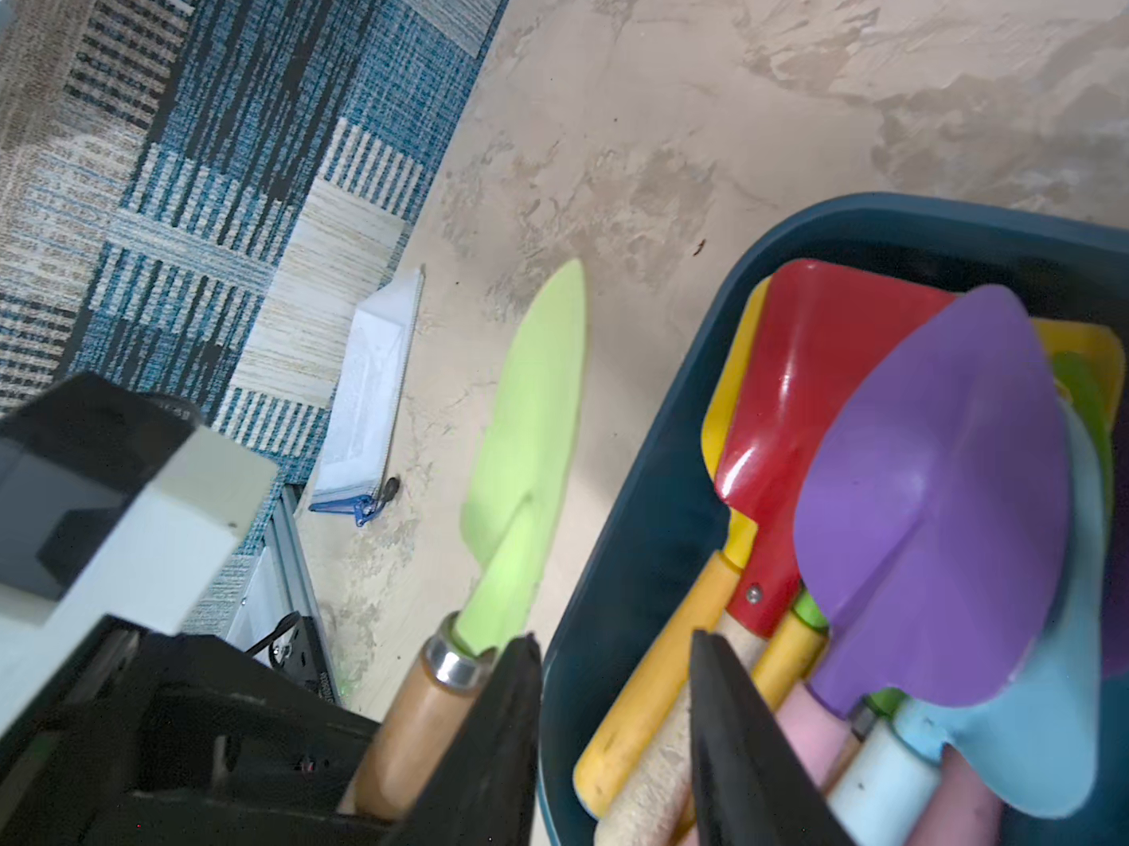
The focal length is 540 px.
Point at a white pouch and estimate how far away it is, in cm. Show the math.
Location: (372, 395)
Edge pixels: (346, 514), (391, 282)
Apparent size = √((391 − 346)² + (514 − 282)²) = 236 px
Actual size ≈ 24.7 cm
Depth = focal length × actual size ÷ apparent size = 540 × 24.7 ÷ 236 = 56.5 cm
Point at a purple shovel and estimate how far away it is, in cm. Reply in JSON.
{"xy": [931, 502], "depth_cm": 14.7}
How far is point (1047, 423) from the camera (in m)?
0.125
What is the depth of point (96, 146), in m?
0.516
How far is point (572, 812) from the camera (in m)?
0.205
